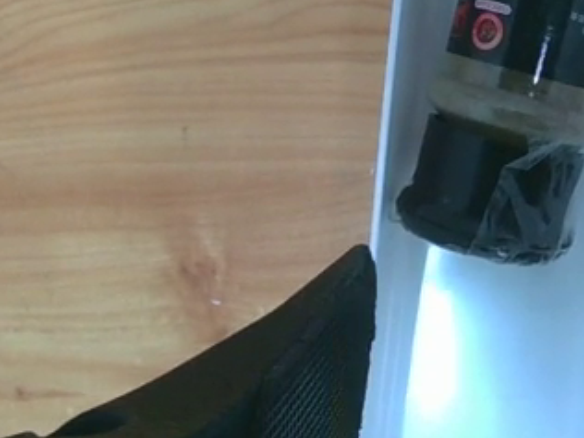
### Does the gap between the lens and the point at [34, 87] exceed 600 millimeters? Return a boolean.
False

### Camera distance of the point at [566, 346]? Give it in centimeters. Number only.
20.4

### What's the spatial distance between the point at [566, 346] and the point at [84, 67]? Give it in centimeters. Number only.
15.1

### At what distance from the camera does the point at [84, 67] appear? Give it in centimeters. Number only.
23.6

